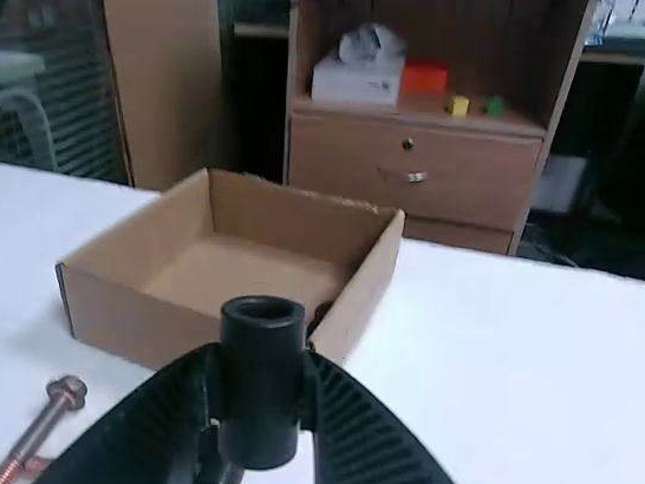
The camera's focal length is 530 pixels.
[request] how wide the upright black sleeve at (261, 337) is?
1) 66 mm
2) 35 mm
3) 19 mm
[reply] 3
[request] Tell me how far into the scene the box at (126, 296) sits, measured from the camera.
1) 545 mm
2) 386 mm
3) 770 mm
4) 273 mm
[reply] 4
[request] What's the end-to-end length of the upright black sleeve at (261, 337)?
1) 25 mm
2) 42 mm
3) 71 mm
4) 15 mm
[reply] 2
